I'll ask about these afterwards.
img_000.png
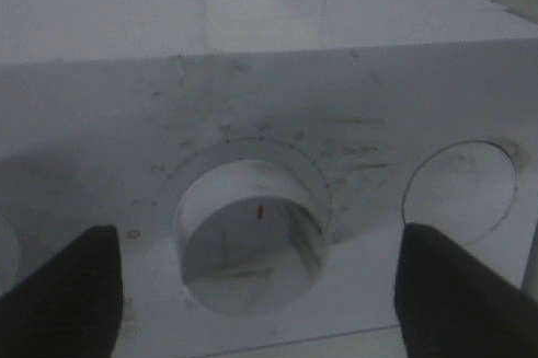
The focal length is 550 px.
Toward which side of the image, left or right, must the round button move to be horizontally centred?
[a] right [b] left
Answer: [b]
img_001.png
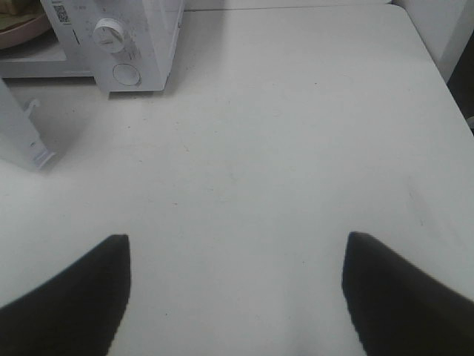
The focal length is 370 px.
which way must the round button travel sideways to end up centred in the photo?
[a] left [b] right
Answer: [b]
